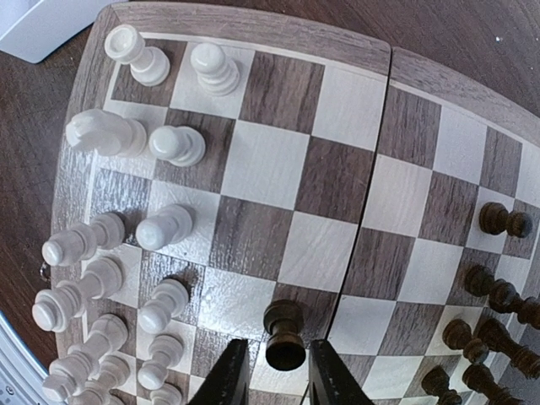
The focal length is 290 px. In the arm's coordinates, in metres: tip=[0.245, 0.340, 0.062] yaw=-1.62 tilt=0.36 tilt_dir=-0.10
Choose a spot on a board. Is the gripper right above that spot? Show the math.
Board: pixel (342, 181)
Where the gripper would land: (278, 353)
Error right in the image ~ 0.027 m
Error up in the image ~ 0.060 m
Image right, in the arm's axes = (cos(yaw), sin(yaw)) = (cos(-1.62), sin(-1.62)) = (-0.049, -0.999)
Image up, in the arm's axes = (-sin(yaw), cos(yaw)) = (0.999, -0.049)
Move = error right * image right + error up * image up = 0.027 * (-0.049, -0.999) + 0.060 * (0.999, -0.049) = (0.059, -0.030) m
Goal = tip + move = (0.245, 0.340) + (0.059, -0.030) = (0.304, 0.310) m
Length of the move = sqrt(0.059**2 + (-0.030)**2) = 0.066 m
Lined up (within 0.02 m)? 0.066 >= 0.02, so no
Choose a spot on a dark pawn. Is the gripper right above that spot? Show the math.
Dark pawn: pixel (495, 219)
Where the gripper would land: (278, 353)
Error right in the image ~ 0.103 m
Error up in the image ~ 0.043 m
Image right, in the arm's axes = (cos(yaw), sin(yaw)) = (cos(-1.62), sin(-1.62)) = (-0.049, -0.999)
Image up, in the arm's axes = (-sin(yaw), cos(yaw)) = (0.999, -0.049)
Move = error right * image right + error up * image up = 0.103 * (-0.049, -0.999) + 0.043 * (0.999, -0.049) = (0.038, -0.105) m
Goal = tip + move = (0.245, 0.340) + (0.038, -0.105) = (0.283, 0.235) m
Length of the move = sqrt(0.038**2 + (-0.105)**2) = 0.112 m
Lined up (within 0.02 m)? 0.112 >= 0.02, so no
